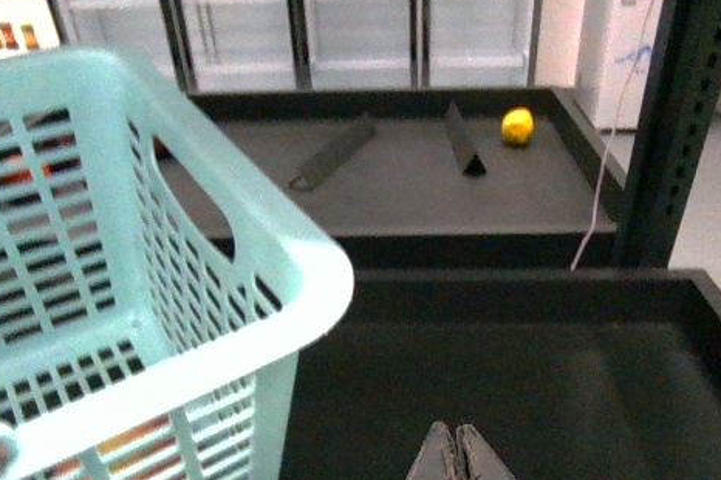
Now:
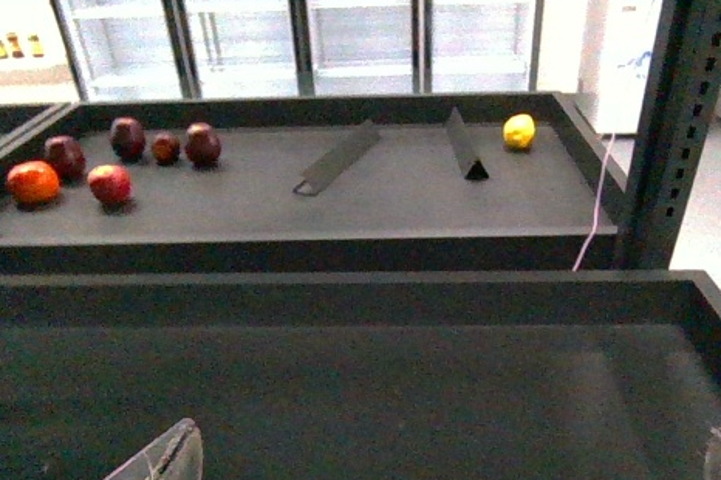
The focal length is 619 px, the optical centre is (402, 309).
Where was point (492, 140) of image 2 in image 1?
[490, 134]
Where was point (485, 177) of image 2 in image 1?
[482, 172]
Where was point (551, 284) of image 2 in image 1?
[552, 282]
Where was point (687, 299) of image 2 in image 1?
[687, 299]
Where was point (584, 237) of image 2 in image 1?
[582, 235]
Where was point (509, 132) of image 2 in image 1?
[508, 127]
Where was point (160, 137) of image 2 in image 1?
hidden
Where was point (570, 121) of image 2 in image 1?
[568, 116]
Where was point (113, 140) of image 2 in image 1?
hidden
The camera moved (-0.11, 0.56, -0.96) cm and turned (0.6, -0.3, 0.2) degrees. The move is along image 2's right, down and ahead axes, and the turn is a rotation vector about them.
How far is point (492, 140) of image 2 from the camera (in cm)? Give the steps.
In image 1: (490, 134)
Lens distortion: small
Corrected for the turn = (490, 134) rotated by (-0.6, 0.3, -0.2) degrees = (492, 141)
Shift in y = 141 − 140 = 1 px, too small to triangulate
Depth ≈ 139.4 cm
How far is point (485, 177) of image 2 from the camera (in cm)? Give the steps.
In image 1: (482, 172)
Lens distortion: small
Corrected for the turn = (482, 172) rotated by (-0.6, 0.3, -0.2) degrees = (485, 178)
Shift in y = 178 − 177 = 1 px, too small to triangulate
Depth ≈ 121.3 cm
